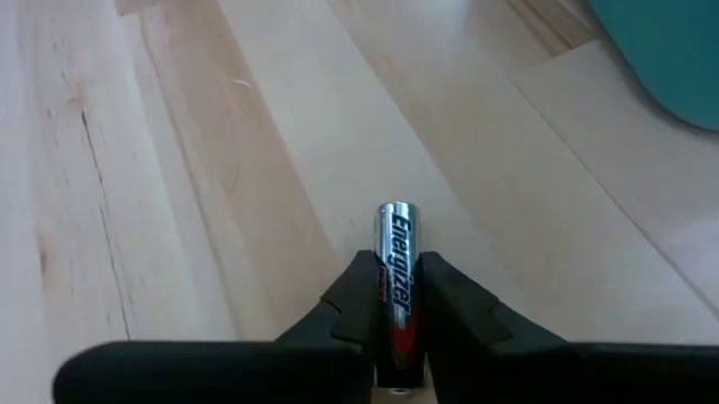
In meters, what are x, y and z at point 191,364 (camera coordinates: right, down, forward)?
(-0.016, 0.015, 0.035)

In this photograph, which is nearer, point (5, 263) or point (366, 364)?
point (366, 364)

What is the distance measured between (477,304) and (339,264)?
5.2 cm

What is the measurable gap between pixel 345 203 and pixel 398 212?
0.086 ft

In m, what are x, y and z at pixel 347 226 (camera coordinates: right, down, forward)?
(-0.004, 0.008, 0.119)

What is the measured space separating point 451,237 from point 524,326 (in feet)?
0.17

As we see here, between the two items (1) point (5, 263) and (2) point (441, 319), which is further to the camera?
(1) point (5, 263)

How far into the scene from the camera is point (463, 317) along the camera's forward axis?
6.6cm

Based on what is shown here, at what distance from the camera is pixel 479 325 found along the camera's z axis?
2.50 inches

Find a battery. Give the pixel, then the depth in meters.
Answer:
(396, 280), 0.092 meters

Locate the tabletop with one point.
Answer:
(224, 168)

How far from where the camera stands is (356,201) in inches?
4.82

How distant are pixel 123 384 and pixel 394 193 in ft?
0.31

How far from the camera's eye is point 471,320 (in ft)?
0.21

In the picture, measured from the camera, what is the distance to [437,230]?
4.56 inches

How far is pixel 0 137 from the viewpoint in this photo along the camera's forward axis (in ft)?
0.47

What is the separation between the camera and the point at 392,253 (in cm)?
9.6

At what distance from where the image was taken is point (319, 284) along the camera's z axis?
0.11m
